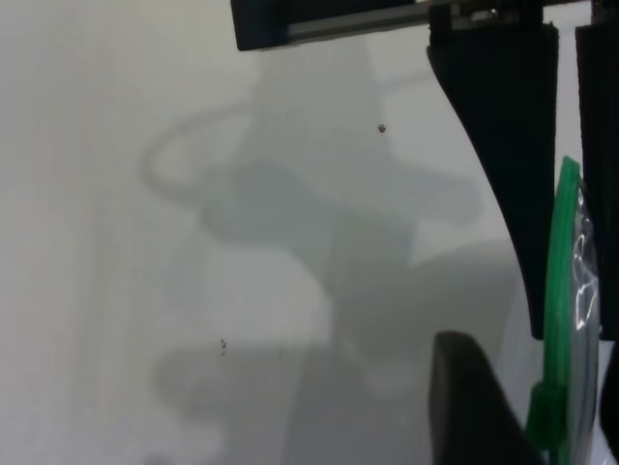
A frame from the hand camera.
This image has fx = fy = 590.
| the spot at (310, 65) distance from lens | 33.2 cm |
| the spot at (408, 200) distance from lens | 32.1 cm |
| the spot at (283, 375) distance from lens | 29.5 cm |
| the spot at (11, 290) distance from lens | 28.9 cm |
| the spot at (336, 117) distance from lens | 32.6 cm |
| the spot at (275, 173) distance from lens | 31.5 cm |
